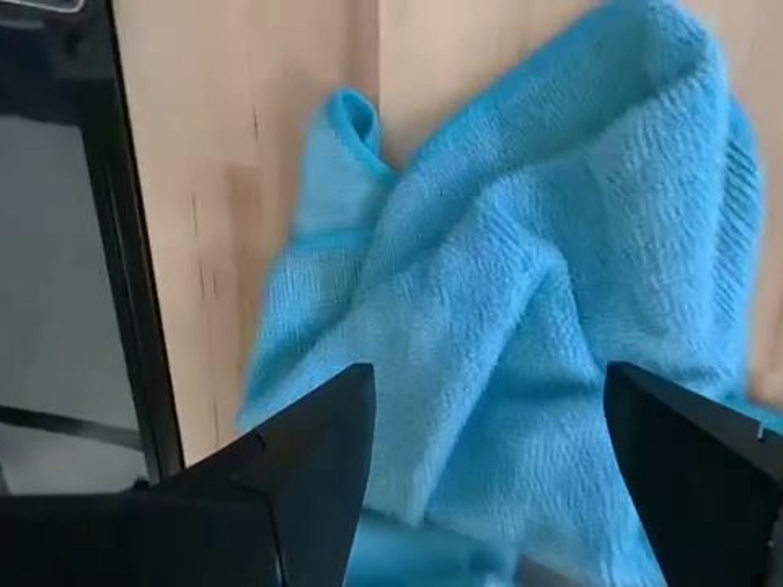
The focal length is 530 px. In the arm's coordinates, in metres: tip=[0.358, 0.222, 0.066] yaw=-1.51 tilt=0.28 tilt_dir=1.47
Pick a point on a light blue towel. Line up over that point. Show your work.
Light blue towel: at (504, 268)
Spot straight below the gripper: (529, 313)
Error right in the picture ≈ -0.007 m
Error up in the picture ≈ 0.013 m
Picture right, in the arm's axes = (cos(yaw), sin(yaw)) = (cos(-1.51), sin(-1.51)) = (0.061, -0.998)
Picture up, in the arm's axes = (-sin(yaw), cos(yaw)) = (0.998, 0.061)
Move = error right · picture right + error up · picture up = -0.007 · (0.061, -0.998) + 0.013 · (0.998, 0.061) = (0.013, 0.008) m
Target = tip + move = (0.358, 0.222) + (0.013, 0.008) = (0.371, 0.230) m
Length of the move = √(0.013² + 0.008²) = 0.015 m
Already lined up (within 0.02 m)? 0.015 < 0.02, so yes
